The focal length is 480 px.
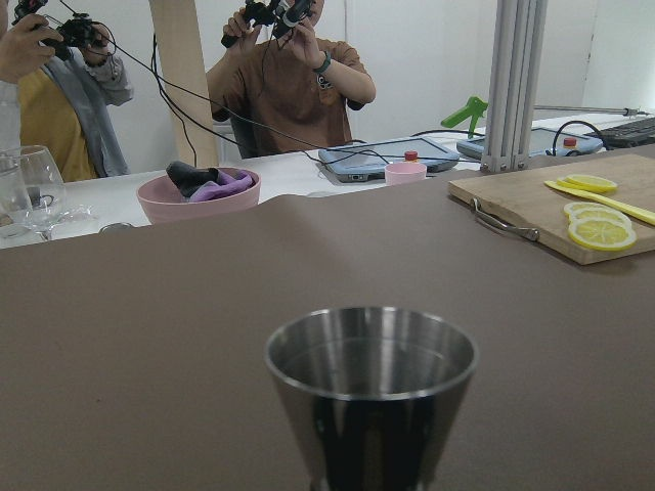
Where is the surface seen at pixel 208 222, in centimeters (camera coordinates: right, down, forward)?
(-14.9, -3.2, 59.4)

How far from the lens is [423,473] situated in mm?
131

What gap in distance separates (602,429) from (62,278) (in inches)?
18.63

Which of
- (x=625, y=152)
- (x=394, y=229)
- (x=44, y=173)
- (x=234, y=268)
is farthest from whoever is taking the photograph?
(x=625, y=152)

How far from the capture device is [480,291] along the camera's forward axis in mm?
415

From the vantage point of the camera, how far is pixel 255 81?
59.30 inches

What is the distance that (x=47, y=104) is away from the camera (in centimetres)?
124.9

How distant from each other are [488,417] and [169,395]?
7.97 inches

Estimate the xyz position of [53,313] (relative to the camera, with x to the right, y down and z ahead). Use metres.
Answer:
(-0.239, 0.057, 0.414)

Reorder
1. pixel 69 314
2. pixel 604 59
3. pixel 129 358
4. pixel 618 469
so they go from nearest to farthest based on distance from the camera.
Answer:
pixel 618 469
pixel 129 358
pixel 69 314
pixel 604 59

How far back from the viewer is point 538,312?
382 millimetres

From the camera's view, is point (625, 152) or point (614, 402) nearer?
point (614, 402)

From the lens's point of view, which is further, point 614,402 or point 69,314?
point 69,314

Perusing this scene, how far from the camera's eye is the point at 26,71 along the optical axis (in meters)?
1.045

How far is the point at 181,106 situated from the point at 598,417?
1042 millimetres

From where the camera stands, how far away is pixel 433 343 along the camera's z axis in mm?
147

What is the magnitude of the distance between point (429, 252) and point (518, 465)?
0.860 feet

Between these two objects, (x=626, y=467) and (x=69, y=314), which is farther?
(x=69, y=314)

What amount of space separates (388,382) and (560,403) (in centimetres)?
19.6

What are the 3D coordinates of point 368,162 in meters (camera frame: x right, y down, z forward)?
(0.093, -0.196, 1.083)

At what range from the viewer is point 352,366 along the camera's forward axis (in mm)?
149

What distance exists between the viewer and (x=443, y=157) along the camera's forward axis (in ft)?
3.576

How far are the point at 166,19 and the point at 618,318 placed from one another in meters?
1.027
